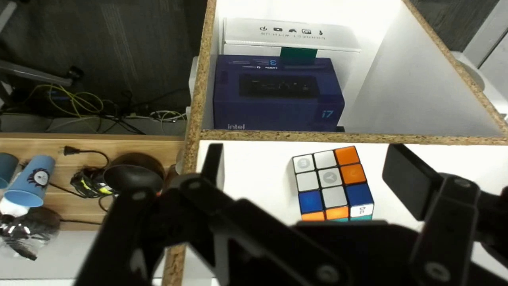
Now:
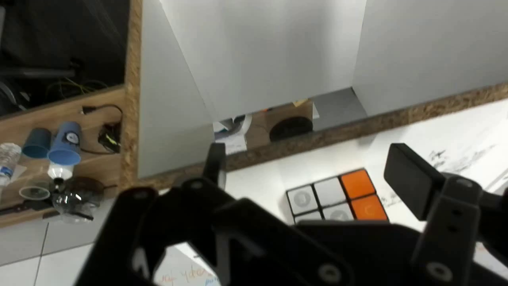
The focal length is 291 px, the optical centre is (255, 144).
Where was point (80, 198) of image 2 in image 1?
[28, 231]
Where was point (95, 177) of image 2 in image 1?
[54, 209]
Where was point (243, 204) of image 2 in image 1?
on the gripper
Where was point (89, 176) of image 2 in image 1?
[47, 207]
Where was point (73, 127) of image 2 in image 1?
[46, 163]
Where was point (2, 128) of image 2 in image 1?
out of view
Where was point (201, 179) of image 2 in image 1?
on the gripper
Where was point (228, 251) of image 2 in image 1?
on the gripper
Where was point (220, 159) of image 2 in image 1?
on the gripper
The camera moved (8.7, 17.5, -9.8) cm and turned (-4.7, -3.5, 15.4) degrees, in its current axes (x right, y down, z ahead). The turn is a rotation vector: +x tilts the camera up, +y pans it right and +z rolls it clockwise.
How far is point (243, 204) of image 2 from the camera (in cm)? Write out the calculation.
In image 1: it moves with the camera, so can't triangulate
Depth ≈ 9.3 cm
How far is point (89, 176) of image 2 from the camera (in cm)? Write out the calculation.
In image 1: (47, 207)
Lens distortion: small
Corrected for the turn = (47, 207) rotated by (4.7, 3.5, -15.4) degrees = (96, 228)
Parallax in y = 228 - 176 = 52 px
Pixels from centre = 228 - 144 = 84 px
Depth = (focal length · move down - pixels from centre · move ahead) / parallax = (291 · 17.5 - 84 · (-9.8)) / 52 = (5092.5 - (-823.2)) / 52 = 5915.7 / 52 = 113.8 cm
